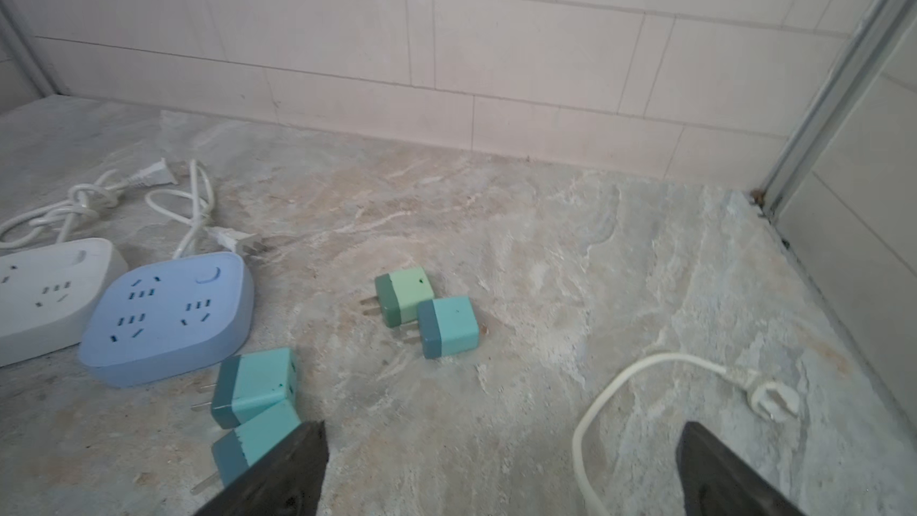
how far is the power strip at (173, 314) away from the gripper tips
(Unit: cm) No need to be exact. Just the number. 30
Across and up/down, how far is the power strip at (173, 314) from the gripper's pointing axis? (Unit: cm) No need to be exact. left: 24, then down: 9
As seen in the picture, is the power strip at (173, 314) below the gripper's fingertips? no
